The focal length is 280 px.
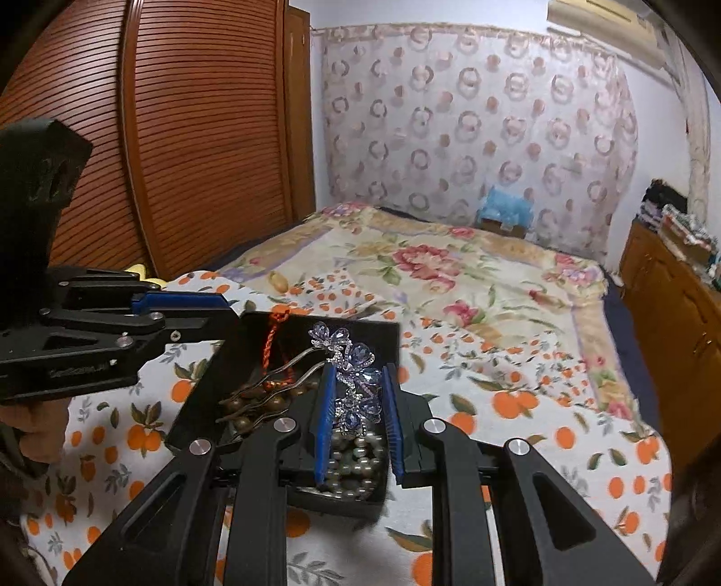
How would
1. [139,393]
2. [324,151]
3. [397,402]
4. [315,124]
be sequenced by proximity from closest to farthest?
[397,402] < [139,393] < [315,124] < [324,151]

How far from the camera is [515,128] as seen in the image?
4.279 feet

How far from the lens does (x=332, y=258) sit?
98.5cm

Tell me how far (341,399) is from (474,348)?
1.846ft

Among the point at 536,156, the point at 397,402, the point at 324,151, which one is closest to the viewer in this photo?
the point at 397,402

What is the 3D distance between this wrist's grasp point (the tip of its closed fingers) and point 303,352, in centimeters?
9.6

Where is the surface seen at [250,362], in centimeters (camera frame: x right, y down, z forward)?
(-8.9, 4.7, 21.2)

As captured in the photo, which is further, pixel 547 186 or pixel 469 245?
pixel 547 186

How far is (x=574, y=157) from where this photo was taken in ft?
3.855

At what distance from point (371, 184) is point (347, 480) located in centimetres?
211.2

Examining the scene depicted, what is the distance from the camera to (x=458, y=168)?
1.643 m

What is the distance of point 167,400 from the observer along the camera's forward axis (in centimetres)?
20.2

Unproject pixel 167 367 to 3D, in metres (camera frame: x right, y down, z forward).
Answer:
(-0.199, 0.065, 0.234)

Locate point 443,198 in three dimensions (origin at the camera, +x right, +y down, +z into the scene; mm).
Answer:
(599, -754, 1810)

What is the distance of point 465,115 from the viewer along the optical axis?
1.409 meters

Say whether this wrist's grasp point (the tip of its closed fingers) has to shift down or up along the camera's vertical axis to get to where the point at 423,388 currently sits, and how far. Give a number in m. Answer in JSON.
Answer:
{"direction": "down", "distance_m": 0.032}

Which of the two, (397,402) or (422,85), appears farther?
(422,85)

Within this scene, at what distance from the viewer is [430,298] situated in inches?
31.27

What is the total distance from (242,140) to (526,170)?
166.5 centimetres

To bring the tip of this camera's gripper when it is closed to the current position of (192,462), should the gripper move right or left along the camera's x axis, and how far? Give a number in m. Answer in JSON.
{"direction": "left", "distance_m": 0.046}

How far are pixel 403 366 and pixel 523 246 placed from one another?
1118 mm

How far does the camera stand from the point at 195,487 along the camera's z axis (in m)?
0.048

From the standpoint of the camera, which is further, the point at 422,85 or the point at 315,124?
the point at 315,124

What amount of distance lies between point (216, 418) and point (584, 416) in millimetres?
300

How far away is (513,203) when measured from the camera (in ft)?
5.082

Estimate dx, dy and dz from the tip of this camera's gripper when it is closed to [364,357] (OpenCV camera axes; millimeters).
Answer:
(2, -11, 4)

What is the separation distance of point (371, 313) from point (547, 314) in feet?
1.807
